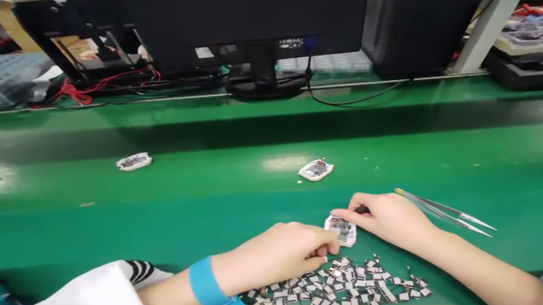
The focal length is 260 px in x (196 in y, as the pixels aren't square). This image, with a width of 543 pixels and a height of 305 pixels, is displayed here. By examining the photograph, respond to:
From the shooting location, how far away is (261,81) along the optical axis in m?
0.653

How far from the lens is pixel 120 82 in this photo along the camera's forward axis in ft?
2.259

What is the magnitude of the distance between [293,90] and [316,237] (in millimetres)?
518

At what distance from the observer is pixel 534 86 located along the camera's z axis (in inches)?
21.55

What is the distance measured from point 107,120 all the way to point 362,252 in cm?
77.8

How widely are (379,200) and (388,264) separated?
3.65 inches

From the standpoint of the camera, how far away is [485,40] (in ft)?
1.835

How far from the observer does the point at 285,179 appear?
1.296 feet

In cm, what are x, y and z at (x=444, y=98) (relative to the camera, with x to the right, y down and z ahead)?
(42.7, -17.4, 64.7)

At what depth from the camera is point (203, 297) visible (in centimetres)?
19.1

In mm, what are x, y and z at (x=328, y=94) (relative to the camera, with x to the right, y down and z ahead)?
(143, -186, 671)

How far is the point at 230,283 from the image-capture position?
0.644 ft

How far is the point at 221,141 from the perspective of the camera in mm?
816

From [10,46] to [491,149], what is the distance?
121.24 inches

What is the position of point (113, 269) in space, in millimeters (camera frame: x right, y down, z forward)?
(-124, 123, 204)

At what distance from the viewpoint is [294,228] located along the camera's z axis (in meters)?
0.238

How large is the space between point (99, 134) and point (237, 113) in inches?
15.93
